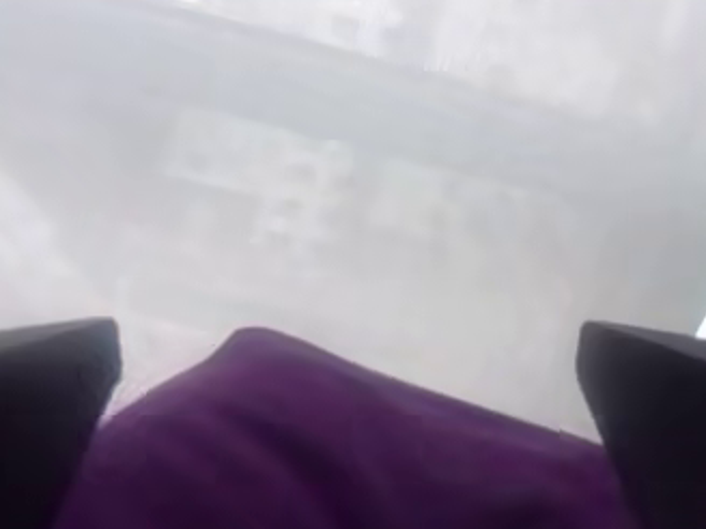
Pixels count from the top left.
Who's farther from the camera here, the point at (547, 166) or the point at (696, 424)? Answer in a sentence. In terms of distance to the camera, between the point at (547, 166) and the point at (696, 424) the larger belongs to the point at (547, 166).
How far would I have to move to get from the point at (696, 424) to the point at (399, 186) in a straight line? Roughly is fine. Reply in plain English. Straight-line distance, the point at (696, 424) to the point at (399, 186): 51 centimeters.
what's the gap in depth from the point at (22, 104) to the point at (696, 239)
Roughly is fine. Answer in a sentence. Compared with the point at (22, 104), the point at (696, 239) is farther from the lens by 10 centimeters.
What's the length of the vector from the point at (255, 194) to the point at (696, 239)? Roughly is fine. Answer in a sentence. The segment joining the point at (255, 194) and the point at (696, 239) has a length of 40 centimeters.
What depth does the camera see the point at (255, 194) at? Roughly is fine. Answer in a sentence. The point at (255, 194) sits 58 centimeters from the camera.
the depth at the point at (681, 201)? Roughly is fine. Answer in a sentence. The camera is separated from the point at (681, 201) by 61 centimeters.
